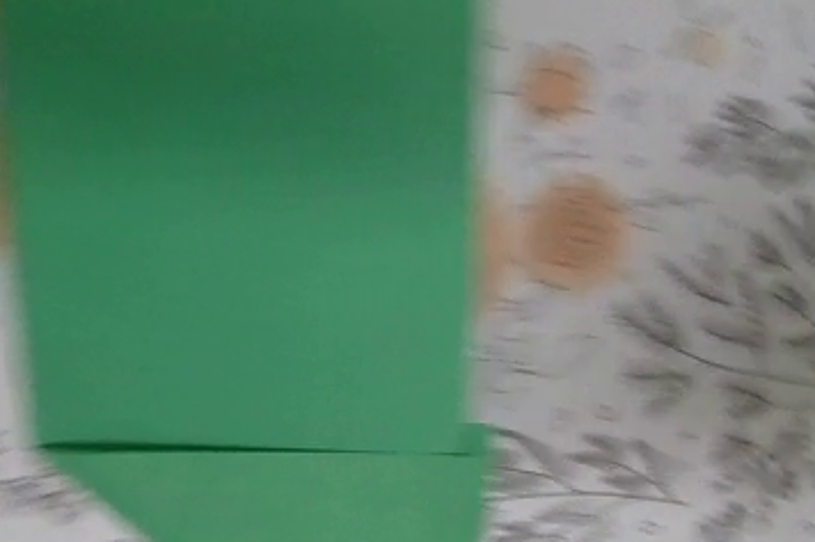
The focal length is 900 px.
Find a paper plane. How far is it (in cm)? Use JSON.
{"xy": [255, 300], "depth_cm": 18.8}
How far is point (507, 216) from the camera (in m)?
0.222
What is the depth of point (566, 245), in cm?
22.9
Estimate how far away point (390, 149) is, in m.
0.182
